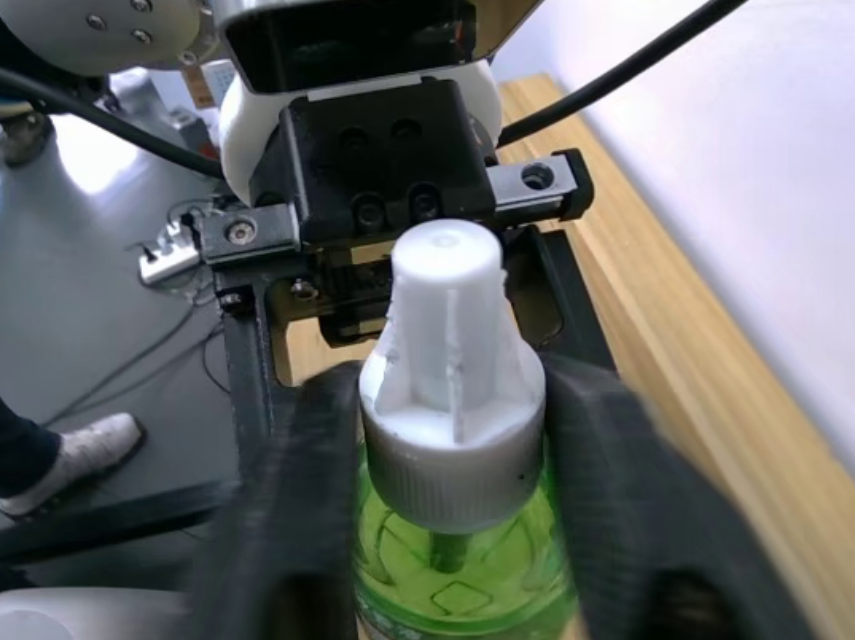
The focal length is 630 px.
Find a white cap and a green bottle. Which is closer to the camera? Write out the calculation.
White cap: at (451, 374), depth ~ 7.5 cm
Green bottle: at (465, 589), depth ~ 9.6 cm
Depths: 7.5 < 9.6
Closer to the camera: white cap
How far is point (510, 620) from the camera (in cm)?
9.8
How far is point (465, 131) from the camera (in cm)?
12.5
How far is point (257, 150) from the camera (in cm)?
14.9
